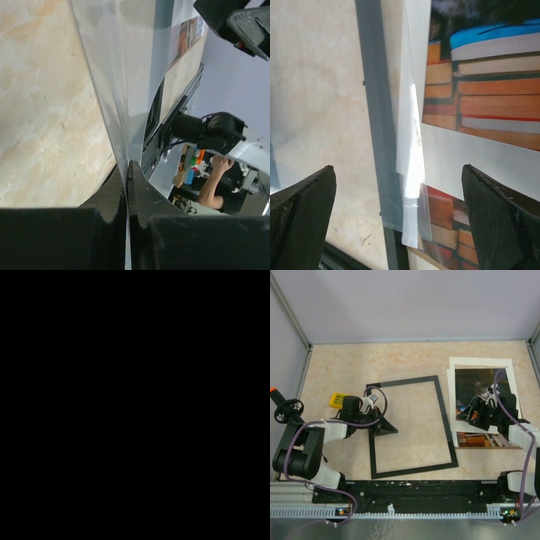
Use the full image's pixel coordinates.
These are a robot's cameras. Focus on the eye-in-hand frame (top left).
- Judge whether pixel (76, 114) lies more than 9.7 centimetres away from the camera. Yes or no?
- Yes.
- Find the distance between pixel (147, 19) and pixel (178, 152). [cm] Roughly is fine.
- 67 centimetres.
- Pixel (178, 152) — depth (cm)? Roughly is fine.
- 89 centimetres.
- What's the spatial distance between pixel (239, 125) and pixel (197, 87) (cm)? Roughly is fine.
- 31 centimetres.
